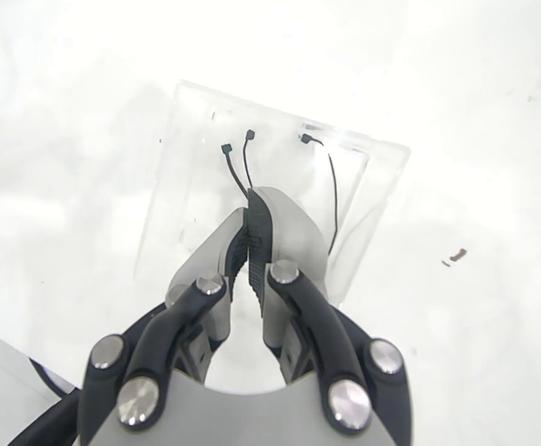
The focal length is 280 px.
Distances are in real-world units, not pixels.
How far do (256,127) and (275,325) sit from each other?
99 mm

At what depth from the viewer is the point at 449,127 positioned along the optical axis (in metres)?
0.134

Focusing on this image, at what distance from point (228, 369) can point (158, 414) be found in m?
0.133

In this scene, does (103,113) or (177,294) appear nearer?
(177,294)

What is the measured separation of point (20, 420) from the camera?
1174mm

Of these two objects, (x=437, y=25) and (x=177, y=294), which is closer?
(x=177, y=294)

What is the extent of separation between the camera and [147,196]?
6.21 inches

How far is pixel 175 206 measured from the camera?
157mm

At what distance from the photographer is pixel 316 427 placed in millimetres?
59

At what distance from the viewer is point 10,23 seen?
141 millimetres

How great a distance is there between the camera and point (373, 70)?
131mm

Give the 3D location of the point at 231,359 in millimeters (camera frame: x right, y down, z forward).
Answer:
(-26, 85, 177)

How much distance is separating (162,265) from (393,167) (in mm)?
141

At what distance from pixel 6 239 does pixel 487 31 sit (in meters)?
0.295

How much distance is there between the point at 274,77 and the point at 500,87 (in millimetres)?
100

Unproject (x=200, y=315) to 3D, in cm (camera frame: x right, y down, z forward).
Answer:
(-2.0, 2.5, 7.6)

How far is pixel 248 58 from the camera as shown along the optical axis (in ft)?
0.441

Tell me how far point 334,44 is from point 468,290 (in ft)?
0.455

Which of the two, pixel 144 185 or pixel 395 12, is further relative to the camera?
pixel 144 185

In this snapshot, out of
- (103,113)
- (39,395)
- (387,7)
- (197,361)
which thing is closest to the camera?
(197,361)

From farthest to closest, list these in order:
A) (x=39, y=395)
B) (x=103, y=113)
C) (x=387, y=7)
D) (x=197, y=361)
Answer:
(x=39, y=395), (x=103, y=113), (x=387, y=7), (x=197, y=361)

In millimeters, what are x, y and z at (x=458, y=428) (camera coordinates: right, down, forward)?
(102, 112, 171)

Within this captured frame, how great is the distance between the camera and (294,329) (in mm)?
81
